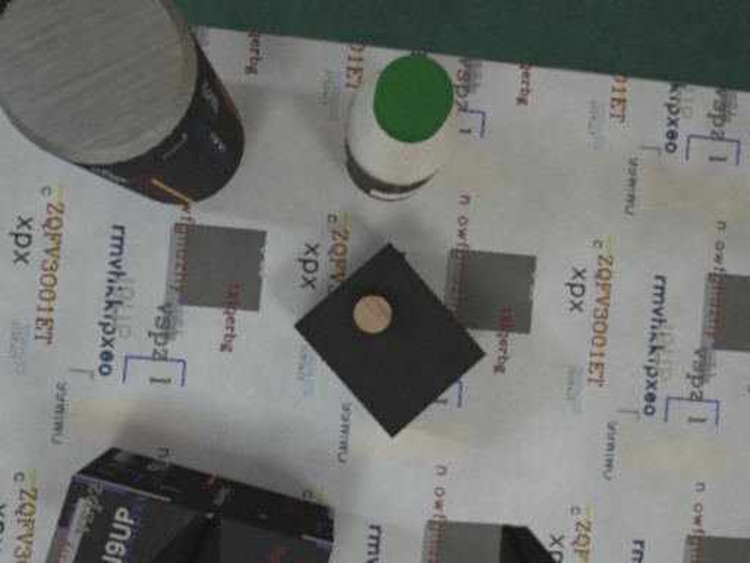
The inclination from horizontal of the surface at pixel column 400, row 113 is 0 deg.
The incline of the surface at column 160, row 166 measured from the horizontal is 90 deg.
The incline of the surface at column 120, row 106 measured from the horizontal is 0 deg.
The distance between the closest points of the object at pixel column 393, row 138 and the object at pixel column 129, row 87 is 6 centimeters.
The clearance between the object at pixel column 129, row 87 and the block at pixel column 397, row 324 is 8 centimeters.
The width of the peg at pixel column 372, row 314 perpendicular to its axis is 2 centimeters.
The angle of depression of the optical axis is 86 deg.
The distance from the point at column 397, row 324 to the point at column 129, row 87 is 16 centimeters.
